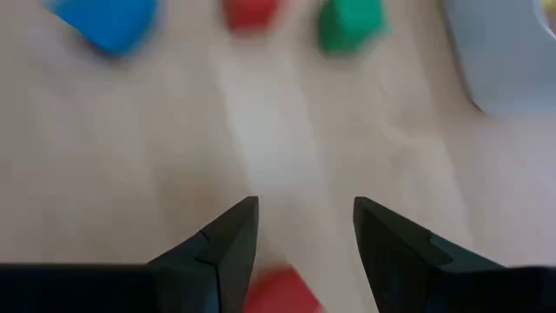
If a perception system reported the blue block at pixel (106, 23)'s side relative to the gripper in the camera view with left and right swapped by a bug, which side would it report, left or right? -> right
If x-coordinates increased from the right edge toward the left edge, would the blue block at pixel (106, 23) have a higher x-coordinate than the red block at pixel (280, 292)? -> yes
